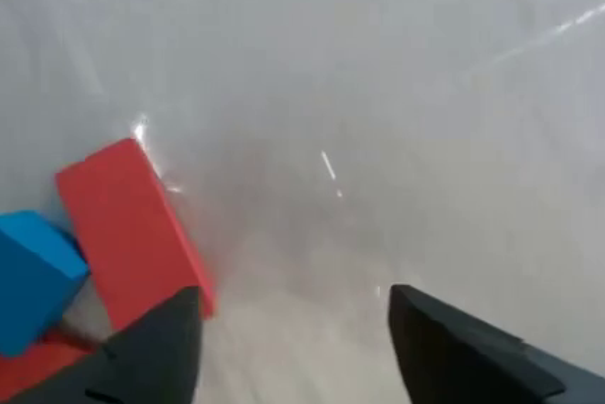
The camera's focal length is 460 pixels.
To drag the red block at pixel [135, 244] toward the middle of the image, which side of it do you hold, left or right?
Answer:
Right.
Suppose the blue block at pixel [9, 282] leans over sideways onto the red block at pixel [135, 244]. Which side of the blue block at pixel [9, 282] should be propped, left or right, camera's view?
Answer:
Right.
